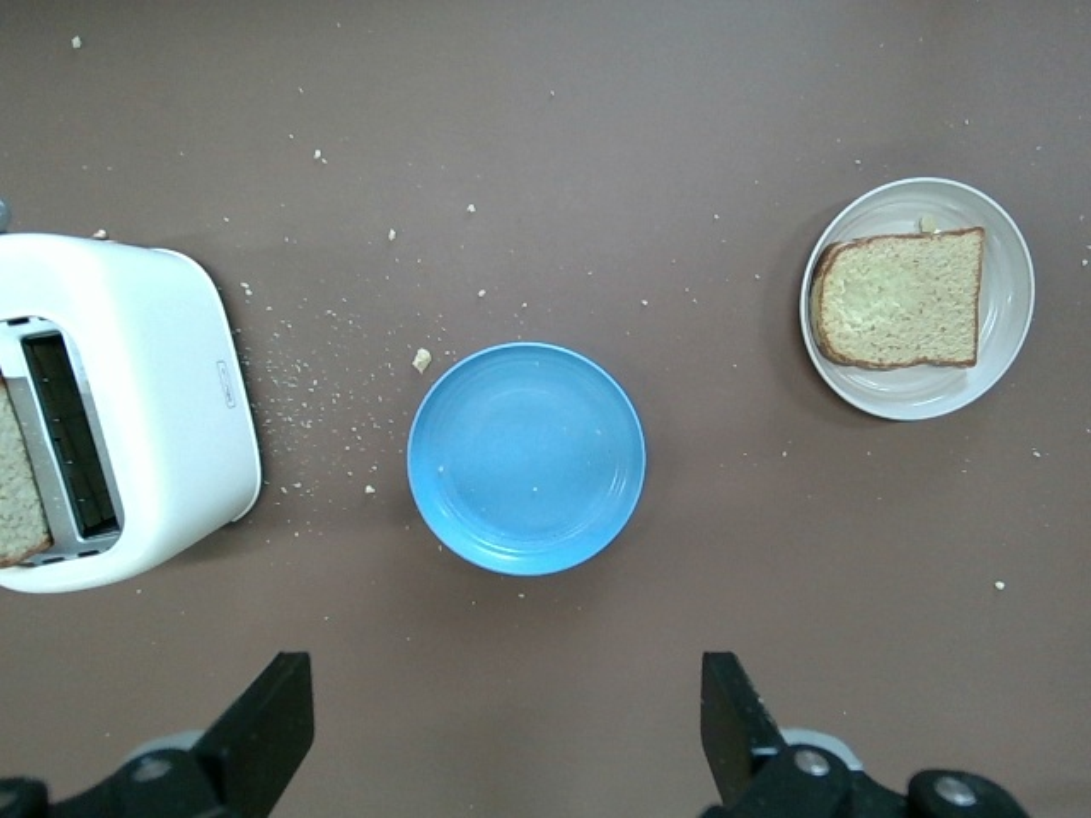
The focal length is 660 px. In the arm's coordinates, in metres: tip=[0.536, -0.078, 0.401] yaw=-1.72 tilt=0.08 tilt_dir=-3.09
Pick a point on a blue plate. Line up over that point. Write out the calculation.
Blue plate: at (529, 459)
Where the gripper would land: (531, 410)
Error right in the picture ~ -0.003 m
Error up in the picture ~ -0.042 m
Picture right, in the arm's axes = (cos(yaw), sin(yaw)) = (cos(-1.72), sin(-1.72)) = (-0.149, -0.989)
Picture up, in the arm's axes = (-sin(yaw), cos(yaw)) = (0.989, -0.149)
Move = error right * picture right + error up * picture up = -0.003 * (-0.149, -0.989) + (-0.042) * (0.989, -0.149) = (-0.041, 0.009) m
Target = tip + move = (0.536, -0.078) + (-0.041, 0.009) = (0.495, -0.069) m
Distance to move = sqrt((-0.041)**2 + 0.009**2) = 0.042 m
Lined up before moving (within 0.02 m)? 0.042 >= 0.02, so no
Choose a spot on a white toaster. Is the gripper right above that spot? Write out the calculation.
White toaster: at (120, 365)
Where the gripper would land: (531, 410)
Error right in the picture ~ -0.246 m
Error up in the picture ~ 0.058 m
Picture right, in the arm's axes = (cos(yaw), sin(yaw)) = (cos(-1.72), sin(-1.72)) = (-0.149, -0.989)
Picture up, in the arm's axes = (-sin(yaw), cos(yaw)) = (0.989, -0.149)
Move = error right * picture right + error up * picture up = -0.246 * (-0.149, -0.989) + 0.058 * (0.989, -0.149) = (0.094, 0.235) m
Target = tip + move = (0.536, -0.078) + (0.094, 0.235) = (0.630, 0.157) m
Distance to move = sqrt(0.094**2 + 0.235**2) = 0.253 m
Lined up (within 0.02 m)? 0.253 >= 0.02, so no
